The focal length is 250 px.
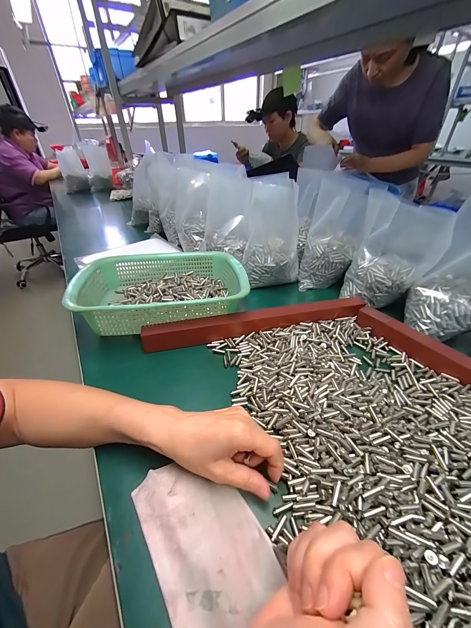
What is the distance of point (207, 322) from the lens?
40.5 cm

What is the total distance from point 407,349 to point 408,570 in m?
0.28

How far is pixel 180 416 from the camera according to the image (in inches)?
9.85

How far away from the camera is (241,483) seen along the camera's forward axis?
226mm

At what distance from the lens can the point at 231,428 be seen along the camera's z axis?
22.7 cm

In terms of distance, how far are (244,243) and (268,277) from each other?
0.12 metres

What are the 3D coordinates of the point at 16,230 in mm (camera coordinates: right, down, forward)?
(-1580, -603, 1778)

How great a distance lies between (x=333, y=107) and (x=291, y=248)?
84.0 cm

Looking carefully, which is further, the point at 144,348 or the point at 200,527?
the point at 144,348

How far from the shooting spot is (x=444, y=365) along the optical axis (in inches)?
14.02

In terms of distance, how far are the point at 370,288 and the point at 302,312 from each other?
5.87 inches

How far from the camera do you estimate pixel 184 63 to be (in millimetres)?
697

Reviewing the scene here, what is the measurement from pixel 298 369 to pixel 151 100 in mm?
1652

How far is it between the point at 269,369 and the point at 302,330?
0.391 ft

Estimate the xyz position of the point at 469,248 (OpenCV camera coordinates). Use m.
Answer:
(0.348, -0.098, 0.366)

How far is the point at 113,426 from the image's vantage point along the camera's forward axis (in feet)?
0.81

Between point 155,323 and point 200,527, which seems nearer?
point 200,527

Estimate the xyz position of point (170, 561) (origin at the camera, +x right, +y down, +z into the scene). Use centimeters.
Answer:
(-5.3, 20.2, 20.0)

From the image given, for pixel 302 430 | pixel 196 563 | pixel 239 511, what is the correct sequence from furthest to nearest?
pixel 302 430, pixel 239 511, pixel 196 563

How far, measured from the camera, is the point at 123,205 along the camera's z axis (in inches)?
51.28

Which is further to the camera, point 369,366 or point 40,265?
point 40,265

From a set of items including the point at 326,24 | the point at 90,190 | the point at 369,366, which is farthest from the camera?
the point at 90,190

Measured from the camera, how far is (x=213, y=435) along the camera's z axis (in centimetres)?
22.5
